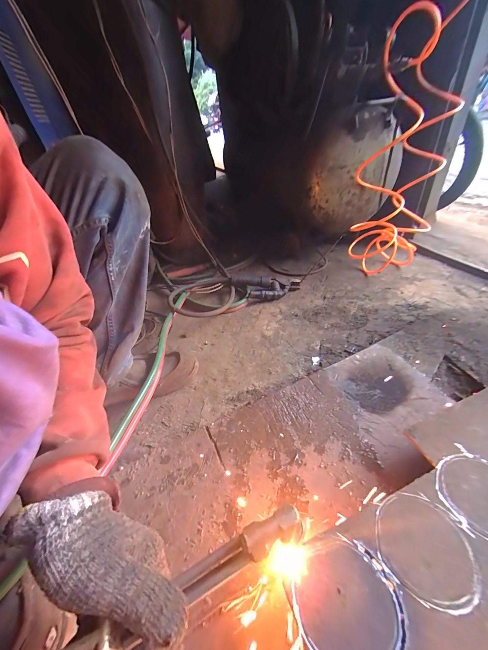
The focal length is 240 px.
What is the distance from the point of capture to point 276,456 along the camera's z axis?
0.393m

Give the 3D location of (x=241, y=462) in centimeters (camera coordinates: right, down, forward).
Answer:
(-0.3, 22.1, 39.2)

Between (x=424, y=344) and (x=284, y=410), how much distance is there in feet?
1.100

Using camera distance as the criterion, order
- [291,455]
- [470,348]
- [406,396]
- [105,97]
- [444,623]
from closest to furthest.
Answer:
[444,623] → [291,455] → [406,396] → [470,348] → [105,97]

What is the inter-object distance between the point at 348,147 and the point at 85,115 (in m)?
0.771

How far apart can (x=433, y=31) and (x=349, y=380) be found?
2.311 ft

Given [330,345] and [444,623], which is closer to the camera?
[444,623]

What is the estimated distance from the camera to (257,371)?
1.860ft

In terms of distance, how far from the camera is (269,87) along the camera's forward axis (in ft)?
2.889

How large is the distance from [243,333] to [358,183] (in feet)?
1.710

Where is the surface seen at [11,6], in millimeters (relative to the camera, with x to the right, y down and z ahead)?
(-466, -639, 491)

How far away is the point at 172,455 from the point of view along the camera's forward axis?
411 mm

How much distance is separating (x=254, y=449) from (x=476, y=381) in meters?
0.419

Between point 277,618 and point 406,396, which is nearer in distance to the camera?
point 277,618

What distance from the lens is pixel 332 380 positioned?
47.8 centimetres

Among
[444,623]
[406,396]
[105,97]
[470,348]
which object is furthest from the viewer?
[105,97]

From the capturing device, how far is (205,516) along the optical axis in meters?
0.348

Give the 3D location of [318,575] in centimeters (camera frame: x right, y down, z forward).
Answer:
(7.7, 25.8, 25.1)

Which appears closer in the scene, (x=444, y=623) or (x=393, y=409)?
(x=444, y=623)

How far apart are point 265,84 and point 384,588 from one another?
132.5 cm

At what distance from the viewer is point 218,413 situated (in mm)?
497

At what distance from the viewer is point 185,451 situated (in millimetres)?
414

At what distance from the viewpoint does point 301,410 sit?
44.4 centimetres
